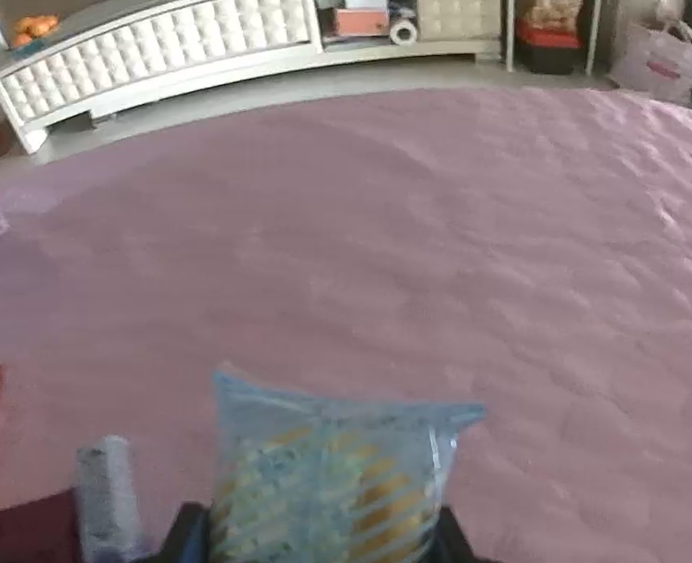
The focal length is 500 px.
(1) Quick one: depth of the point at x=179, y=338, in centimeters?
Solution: 27.2 centimeters.
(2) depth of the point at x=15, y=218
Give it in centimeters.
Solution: 40.3 centimeters.
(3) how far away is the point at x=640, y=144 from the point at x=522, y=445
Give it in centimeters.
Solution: 31.3 centimeters.
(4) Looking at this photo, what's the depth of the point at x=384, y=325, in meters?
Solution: 0.261 meters.
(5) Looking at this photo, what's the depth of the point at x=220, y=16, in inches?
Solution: 52.8 inches.
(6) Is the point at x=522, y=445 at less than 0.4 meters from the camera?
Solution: Yes.
